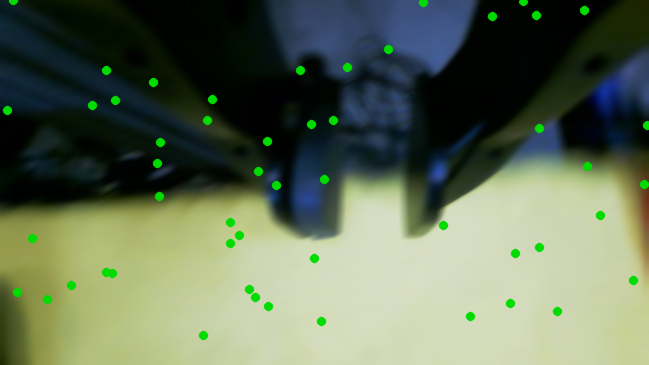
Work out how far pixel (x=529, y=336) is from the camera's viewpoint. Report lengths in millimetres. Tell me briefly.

In this image, the depth of pixel (x=529, y=336) is roughly 155 mm.

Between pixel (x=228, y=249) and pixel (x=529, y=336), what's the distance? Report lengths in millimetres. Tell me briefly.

The real-world distance between pixel (x=228, y=249) and pixel (x=529, y=336) is approximately 145 mm.

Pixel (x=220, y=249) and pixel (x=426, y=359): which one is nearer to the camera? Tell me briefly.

Pixel (x=220, y=249) and pixel (x=426, y=359) differ in depth, and the closer of them is pixel (x=426, y=359).

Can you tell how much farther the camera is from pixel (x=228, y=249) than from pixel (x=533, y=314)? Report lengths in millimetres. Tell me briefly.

Seen from the camera, pixel (x=228, y=249) lies further off than pixel (x=533, y=314) by about 36 mm.

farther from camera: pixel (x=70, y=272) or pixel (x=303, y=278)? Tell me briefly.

Of pixel (x=70, y=272) and pixel (x=303, y=278), the more distant from the viewpoint is pixel (x=70, y=272).

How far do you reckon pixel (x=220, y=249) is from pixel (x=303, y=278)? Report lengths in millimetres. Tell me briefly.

The direct distance between pixel (x=220, y=249) and pixel (x=303, y=278) works out to 45 mm.

